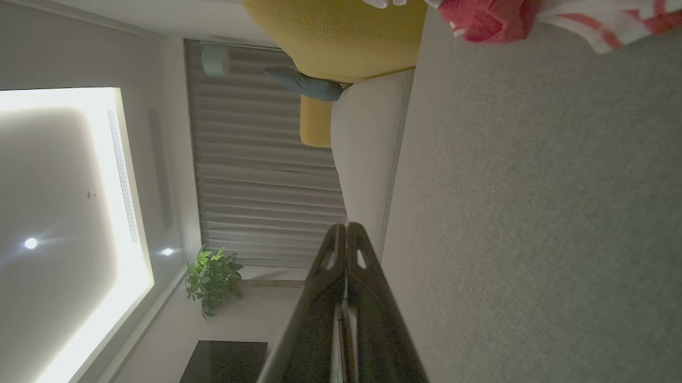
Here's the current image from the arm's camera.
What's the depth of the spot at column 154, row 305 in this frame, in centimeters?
It's 349 cm away.

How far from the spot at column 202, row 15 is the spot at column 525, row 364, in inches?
I get 100 in.

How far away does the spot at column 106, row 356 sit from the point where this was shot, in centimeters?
The depth is 268 cm.

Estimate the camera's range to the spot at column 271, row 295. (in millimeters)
It's roughly 3759 mm from the lens.

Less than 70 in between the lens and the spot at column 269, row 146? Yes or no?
no

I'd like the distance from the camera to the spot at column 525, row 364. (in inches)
It's 6 in away.

